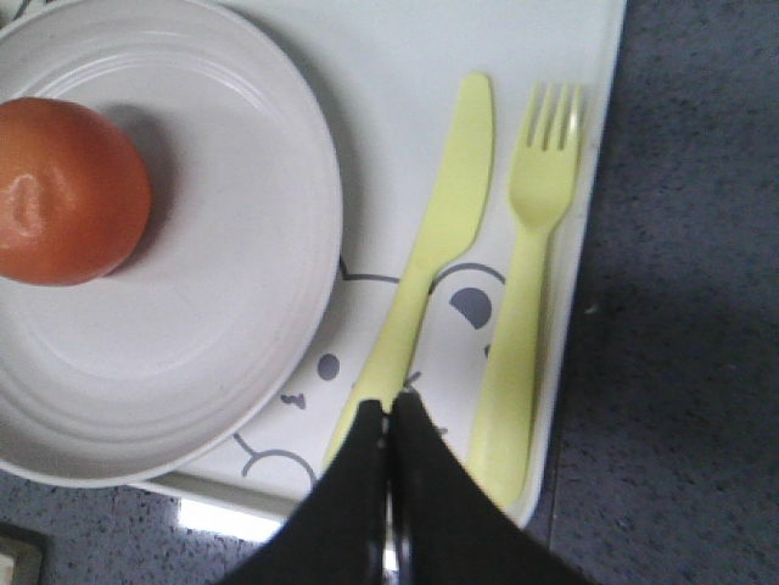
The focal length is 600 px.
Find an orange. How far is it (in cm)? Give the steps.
Pixel: (74, 179)
Endpoints: (75, 104), (75, 283)
Span in pixels = 283 - 104 = 179 px
True span ~ 6.7 cm
Distance = focal length * true span / span in pixels = 600 * 6.7 / 179 = 22.5 cm
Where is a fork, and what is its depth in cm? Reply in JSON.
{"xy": [544, 163], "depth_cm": 23.4}
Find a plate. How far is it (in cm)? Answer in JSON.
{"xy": [136, 366], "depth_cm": 25.8}
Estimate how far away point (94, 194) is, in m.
0.216
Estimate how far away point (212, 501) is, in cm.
24.0
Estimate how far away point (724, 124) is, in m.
0.235
